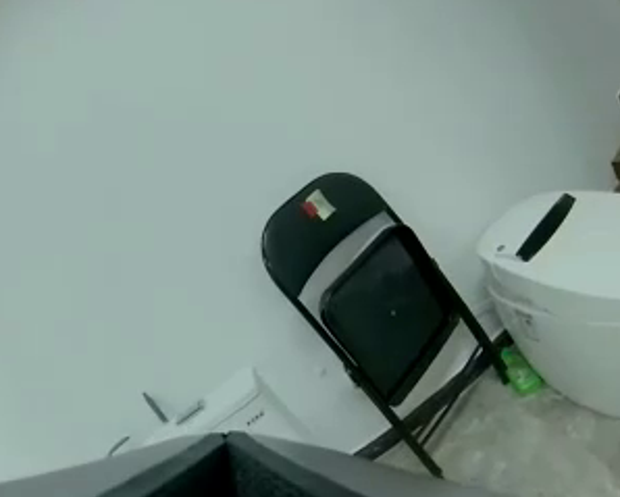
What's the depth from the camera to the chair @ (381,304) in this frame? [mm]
949

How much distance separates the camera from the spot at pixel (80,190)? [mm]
812

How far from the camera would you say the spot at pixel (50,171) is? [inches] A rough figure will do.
31

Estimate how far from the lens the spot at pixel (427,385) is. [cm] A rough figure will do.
115

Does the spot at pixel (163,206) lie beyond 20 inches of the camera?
Yes

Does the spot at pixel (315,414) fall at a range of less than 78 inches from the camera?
Yes

